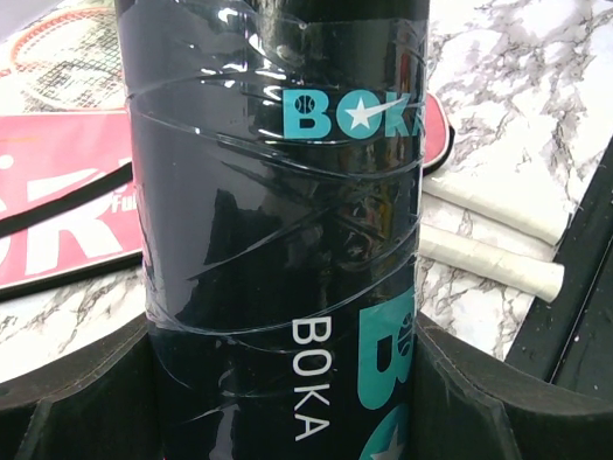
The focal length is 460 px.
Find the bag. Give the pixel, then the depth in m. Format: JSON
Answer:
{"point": [13, 189], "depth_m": 0.430}
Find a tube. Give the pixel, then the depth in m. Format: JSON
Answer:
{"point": [281, 201], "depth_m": 0.080}
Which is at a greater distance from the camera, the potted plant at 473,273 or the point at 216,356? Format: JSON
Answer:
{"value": null}
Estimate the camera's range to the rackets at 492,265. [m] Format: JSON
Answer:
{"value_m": 0.356}
